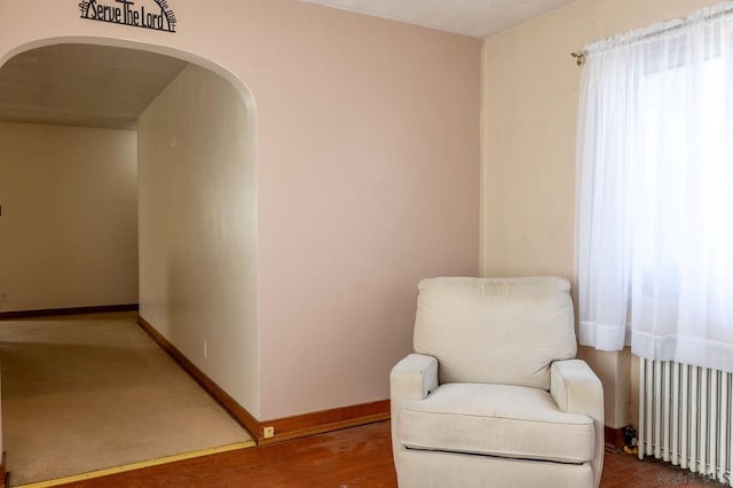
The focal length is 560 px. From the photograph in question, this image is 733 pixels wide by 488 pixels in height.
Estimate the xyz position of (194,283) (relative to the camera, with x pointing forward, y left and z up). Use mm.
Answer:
(4438, 1369, -314)

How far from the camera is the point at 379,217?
344 centimetres

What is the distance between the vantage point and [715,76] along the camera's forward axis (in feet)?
7.93

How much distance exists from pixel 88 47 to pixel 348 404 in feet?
9.93

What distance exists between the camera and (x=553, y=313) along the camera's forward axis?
2768mm

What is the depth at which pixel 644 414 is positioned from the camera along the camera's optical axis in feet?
9.30

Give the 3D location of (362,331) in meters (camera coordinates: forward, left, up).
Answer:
(3.40, 0.02, -0.53)

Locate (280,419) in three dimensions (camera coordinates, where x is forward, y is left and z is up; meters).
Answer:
(3.12, 0.48, -0.98)

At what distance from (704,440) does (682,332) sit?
0.52 m

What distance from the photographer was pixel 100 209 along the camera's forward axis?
7684 millimetres

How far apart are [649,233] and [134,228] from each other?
6982mm

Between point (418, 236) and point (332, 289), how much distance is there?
2.27ft

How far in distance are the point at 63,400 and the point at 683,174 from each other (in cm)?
402

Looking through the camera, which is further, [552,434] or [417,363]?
[417,363]

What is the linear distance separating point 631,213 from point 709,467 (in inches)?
48.1

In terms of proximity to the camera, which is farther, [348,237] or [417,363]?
[348,237]

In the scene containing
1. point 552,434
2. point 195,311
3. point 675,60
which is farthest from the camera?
point 195,311

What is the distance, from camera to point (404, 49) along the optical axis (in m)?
3.48

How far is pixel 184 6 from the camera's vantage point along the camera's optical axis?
2818 millimetres

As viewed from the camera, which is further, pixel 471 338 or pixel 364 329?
pixel 364 329

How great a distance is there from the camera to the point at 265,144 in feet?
10.0

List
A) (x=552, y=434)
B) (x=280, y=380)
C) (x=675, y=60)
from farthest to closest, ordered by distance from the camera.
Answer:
(x=280, y=380) > (x=675, y=60) > (x=552, y=434)

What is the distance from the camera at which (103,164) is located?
7.68 m
